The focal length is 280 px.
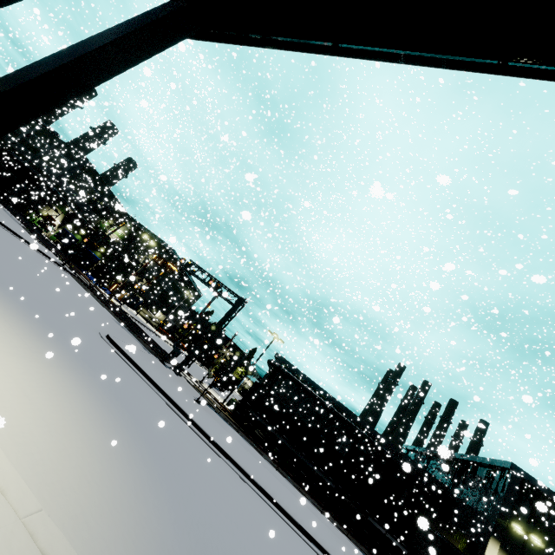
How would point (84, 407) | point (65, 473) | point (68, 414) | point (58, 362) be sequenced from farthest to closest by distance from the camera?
point (58, 362)
point (84, 407)
point (68, 414)
point (65, 473)

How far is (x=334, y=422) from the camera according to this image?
141 feet

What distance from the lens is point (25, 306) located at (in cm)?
1048

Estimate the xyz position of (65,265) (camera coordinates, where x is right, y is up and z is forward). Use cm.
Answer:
(-2379, 131, 3114)

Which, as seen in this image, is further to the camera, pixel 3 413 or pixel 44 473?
pixel 3 413

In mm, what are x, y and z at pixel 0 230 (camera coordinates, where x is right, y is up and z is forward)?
(-20718, 3534, 20750)

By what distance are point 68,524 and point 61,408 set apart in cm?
315

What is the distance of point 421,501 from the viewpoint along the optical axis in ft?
105

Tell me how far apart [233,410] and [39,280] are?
20.4m

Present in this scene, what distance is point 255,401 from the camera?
28.5 metres

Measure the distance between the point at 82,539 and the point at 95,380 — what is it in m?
6.54

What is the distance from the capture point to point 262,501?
39.5 ft

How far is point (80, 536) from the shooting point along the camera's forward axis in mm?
3924

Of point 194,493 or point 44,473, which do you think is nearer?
point 44,473

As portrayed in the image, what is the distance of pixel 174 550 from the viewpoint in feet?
17.0

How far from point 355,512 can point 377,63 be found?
3118cm

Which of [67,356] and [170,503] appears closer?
[170,503]

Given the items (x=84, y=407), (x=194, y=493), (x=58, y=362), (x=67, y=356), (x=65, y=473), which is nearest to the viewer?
(x=65, y=473)

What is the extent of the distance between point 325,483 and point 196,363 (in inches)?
2097

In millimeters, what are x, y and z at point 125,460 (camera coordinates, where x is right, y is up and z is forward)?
(-3595, -4312, 6555)

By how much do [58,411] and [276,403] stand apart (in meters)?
24.7

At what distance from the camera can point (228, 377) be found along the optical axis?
154 ft

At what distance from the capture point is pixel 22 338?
7.98 meters
